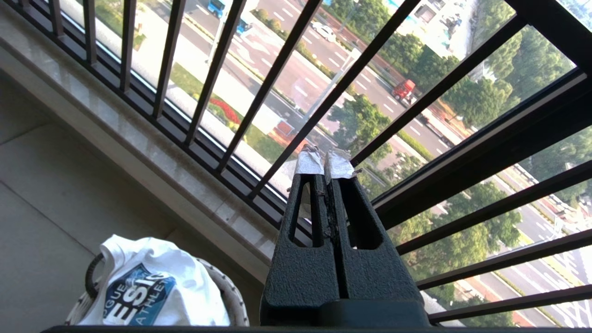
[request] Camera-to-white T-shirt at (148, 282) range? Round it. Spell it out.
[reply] Fifty-seven centimetres
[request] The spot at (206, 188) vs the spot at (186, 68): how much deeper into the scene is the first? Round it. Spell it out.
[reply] Twelve centimetres
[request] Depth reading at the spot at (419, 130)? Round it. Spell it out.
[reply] Fifty-four centimetres
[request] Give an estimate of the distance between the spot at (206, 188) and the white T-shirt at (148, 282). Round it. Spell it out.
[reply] Twenty-seven centimetres
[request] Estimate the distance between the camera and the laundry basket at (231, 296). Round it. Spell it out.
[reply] Sixty-seven centimetres
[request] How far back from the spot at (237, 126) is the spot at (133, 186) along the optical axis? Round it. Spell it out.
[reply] Twenty centimetres
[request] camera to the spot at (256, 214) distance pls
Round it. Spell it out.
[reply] Eighty centimetres
